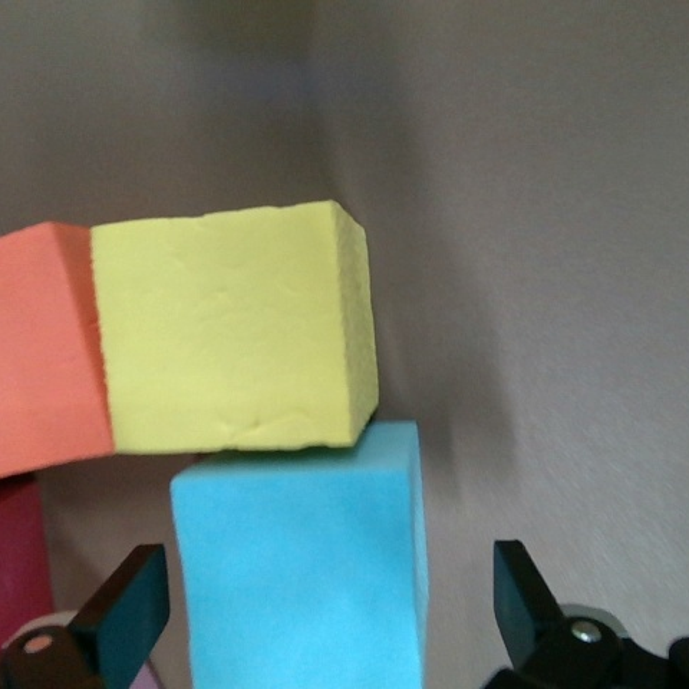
Question: If a horizontal line swept down the image from its top edge, which would it touch first, the orange block at pixel (6,388) or the light blue block at pixel (305,566)?
Answer: the orange block

Question: If the gripper were lined up over the orange block at pixel (6,388) but meant to reach the light blue block at pixel (305,566), which way should it shift in the image, right or left?
Answer: right

Question: If the orange block at pixel (6,388) is nudged a bit to the left in the camera view, does the horizontal gap between it and the light blue block at pixel (305,566) shrink?
Answer: no

